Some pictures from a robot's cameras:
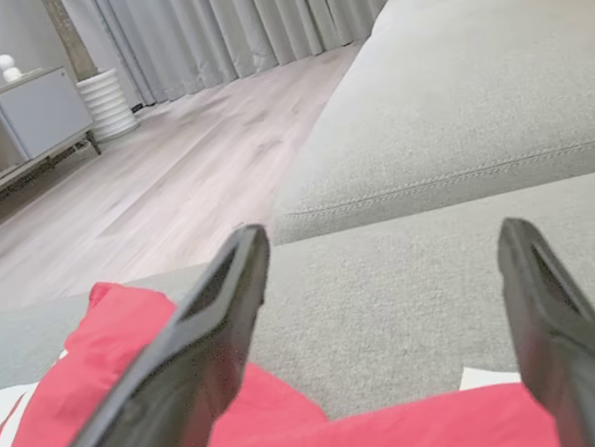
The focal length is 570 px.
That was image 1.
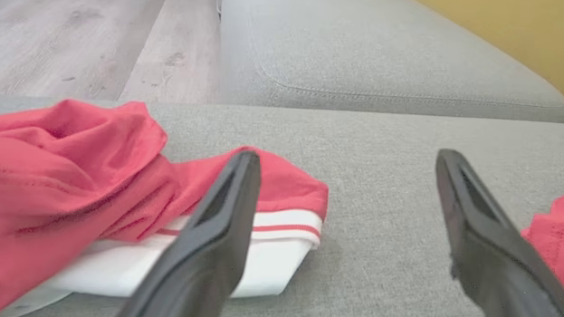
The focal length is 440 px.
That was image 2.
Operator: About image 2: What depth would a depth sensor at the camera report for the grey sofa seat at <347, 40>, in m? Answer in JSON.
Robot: {"result_m": 0.71}
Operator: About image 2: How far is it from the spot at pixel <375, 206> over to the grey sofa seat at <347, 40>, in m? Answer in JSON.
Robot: {"result_m": 0.48}
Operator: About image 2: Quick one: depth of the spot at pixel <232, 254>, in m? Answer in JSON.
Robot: {"result_m": 0.09}
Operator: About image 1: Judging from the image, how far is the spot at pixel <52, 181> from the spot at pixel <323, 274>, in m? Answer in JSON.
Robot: {"result_m": 2.92}
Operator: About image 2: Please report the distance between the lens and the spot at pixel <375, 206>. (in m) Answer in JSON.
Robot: {"result_m": 0.29}
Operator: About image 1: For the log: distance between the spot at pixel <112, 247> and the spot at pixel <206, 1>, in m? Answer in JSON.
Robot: {"result_m": 2.47}
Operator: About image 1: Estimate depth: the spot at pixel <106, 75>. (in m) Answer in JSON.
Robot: {"result_m": 3.38}
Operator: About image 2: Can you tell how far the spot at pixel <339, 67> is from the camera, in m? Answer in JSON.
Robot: {"result_m": 0.64}
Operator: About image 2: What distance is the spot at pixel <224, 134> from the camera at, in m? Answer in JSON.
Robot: {"result_m": 0.36}
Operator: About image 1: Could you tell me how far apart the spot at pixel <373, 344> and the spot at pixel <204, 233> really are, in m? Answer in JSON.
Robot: {"result_m": 1.36}
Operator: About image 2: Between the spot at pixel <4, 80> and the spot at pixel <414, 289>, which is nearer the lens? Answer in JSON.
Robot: {"result": "spot at pixel <414, 289>"}
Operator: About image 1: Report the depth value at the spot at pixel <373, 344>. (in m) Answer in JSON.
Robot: {"result_m": 0.30}
